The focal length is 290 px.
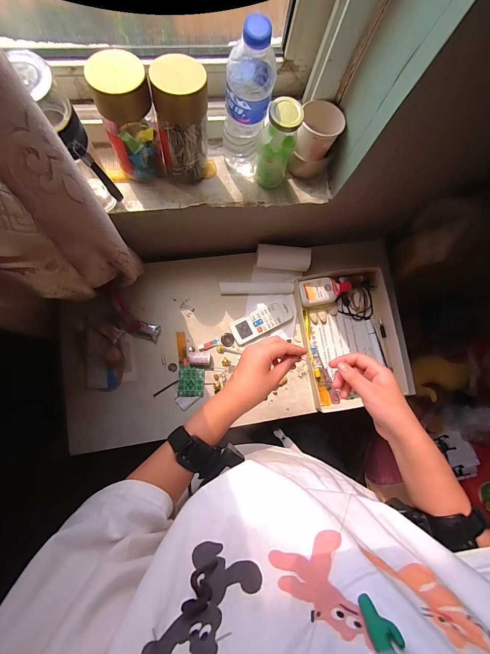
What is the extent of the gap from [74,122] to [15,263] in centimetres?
19.0

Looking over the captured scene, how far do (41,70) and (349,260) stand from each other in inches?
28.51

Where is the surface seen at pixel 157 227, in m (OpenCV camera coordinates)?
(-0.192, -0.220, 0.643)

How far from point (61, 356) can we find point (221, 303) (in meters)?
0.361

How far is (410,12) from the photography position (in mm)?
323

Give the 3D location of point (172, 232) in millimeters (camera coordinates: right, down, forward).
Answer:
(-163, -214, 660)

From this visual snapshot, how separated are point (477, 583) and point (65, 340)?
714mm

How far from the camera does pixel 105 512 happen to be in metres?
0.298

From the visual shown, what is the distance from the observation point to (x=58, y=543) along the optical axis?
10.50 inches

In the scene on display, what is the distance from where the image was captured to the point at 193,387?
0.642 meters

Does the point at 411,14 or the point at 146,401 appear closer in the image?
the point at 411,14

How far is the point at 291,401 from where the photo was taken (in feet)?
2.203

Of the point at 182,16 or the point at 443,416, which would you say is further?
the point at 443,416

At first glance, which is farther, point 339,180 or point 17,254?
point 339,180

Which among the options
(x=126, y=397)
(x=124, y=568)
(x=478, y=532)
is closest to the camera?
(x=124, y=568)

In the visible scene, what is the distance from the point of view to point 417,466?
1.121ft

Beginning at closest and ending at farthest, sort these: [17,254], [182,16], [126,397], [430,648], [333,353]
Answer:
[430,648] → [17,254] → [182,16] → [126,397] → [333,353]

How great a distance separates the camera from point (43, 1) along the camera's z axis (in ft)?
2.146

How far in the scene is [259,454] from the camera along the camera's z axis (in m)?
0.461

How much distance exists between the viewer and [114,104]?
1.242 ft

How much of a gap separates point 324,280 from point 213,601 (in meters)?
0.595

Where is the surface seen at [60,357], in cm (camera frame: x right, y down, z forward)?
(-39.2, 6.5, 61.9)

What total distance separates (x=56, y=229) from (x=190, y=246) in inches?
14.94
